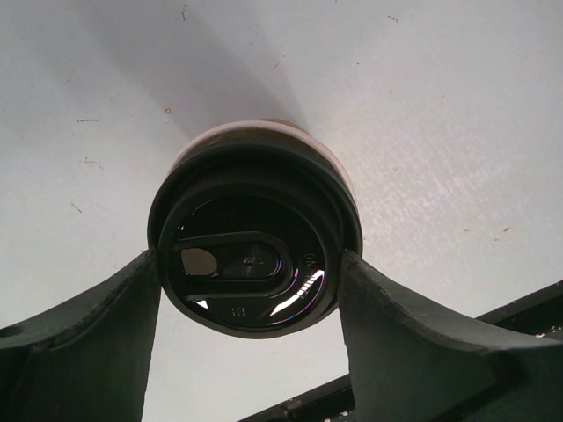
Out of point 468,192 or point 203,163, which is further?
point 468,192

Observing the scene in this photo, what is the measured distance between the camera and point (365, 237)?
0.27m

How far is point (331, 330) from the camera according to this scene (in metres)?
0.30

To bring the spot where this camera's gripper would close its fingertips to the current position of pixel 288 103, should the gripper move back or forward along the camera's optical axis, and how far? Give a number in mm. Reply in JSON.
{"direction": "forward", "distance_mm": 87}

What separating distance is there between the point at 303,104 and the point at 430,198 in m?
0.10

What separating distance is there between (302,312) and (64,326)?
0.10 meters

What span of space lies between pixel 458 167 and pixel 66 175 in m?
0.27

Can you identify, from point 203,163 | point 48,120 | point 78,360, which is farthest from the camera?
point 48,120

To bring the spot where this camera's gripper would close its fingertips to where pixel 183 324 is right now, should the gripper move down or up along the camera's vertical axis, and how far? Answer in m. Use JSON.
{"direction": "down", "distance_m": 0.076}

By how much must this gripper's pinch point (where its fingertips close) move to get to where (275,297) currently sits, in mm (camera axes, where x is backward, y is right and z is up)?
(-1, 10, -16)

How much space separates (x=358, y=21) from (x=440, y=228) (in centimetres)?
14.2

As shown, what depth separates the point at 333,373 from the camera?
0.32m

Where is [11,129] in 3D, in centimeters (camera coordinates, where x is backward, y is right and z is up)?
(-25.1, -19.0, 5.7)

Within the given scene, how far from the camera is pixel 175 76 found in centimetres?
23.3

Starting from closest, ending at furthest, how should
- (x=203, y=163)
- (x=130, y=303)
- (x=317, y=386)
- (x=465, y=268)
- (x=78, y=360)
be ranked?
(x=78, y=360) → (x=130, y=303) → (x=203, y=163) → (x=465, y=268) → (x=317, y=386)

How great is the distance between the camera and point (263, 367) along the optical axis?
1.047ft

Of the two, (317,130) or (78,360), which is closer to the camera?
(78,360)

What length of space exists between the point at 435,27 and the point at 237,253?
0.564 ft

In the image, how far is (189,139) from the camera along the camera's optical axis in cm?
24.7

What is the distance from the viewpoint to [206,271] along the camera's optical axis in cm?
14.8

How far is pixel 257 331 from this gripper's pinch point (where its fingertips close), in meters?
0.03

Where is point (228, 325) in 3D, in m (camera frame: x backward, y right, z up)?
(-0.157, -0.023, -0.048)

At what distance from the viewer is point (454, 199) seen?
9.98 inches

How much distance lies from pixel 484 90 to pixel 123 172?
235 millimetres

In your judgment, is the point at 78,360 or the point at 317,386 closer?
the point at 78,360

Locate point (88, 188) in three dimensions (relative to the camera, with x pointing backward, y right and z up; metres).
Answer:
(-0.265, -0.141, 0.016)

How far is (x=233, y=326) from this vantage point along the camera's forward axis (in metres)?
0.16
